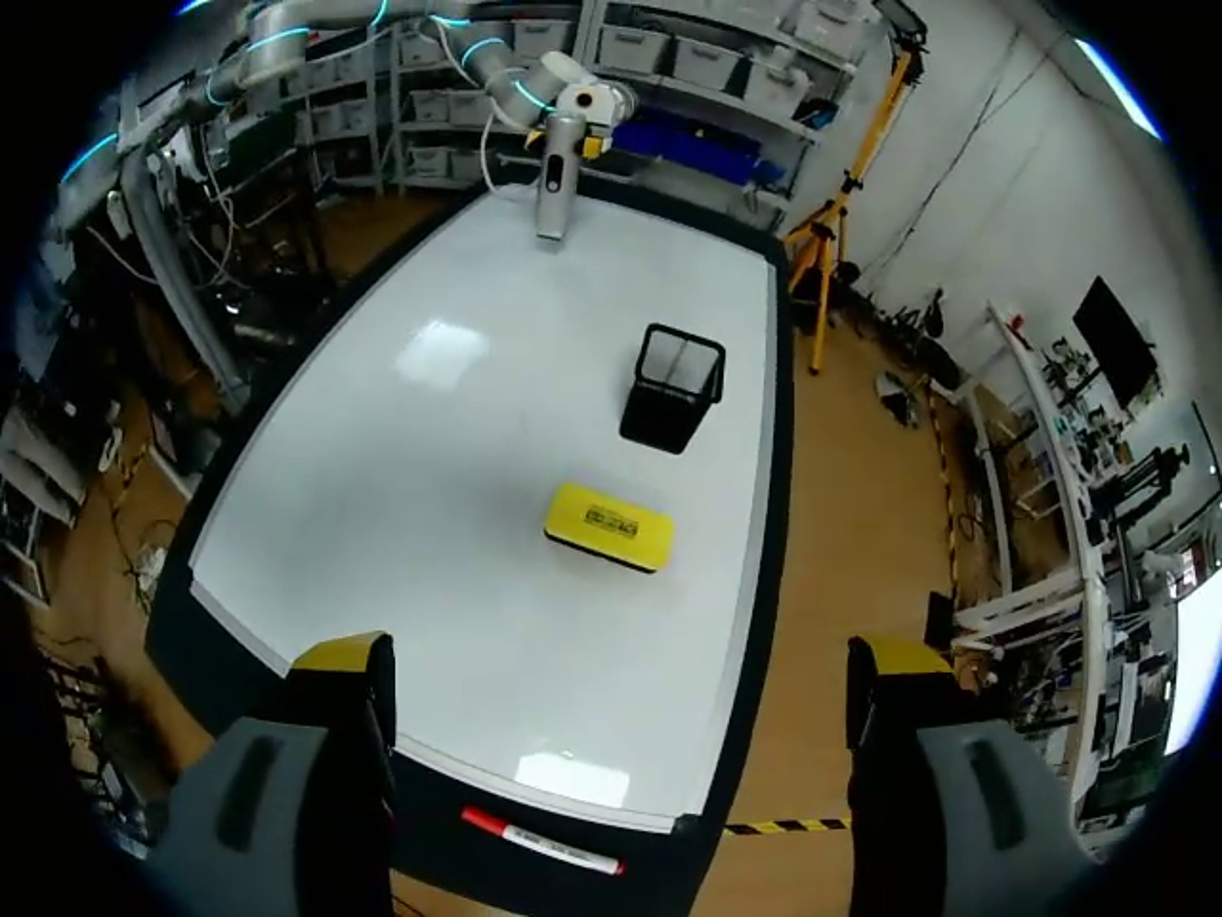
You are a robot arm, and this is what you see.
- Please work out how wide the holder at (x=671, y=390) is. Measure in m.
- 0.07 meters.
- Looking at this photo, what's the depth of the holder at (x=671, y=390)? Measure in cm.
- 34 centimeters.
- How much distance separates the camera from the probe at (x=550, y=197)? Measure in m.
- 0.44 meters.
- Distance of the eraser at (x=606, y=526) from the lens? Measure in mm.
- 343 millimeters.
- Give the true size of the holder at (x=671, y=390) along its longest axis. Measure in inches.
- 5 inches.
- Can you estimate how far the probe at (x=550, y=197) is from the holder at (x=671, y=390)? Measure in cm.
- 34 centimeters.
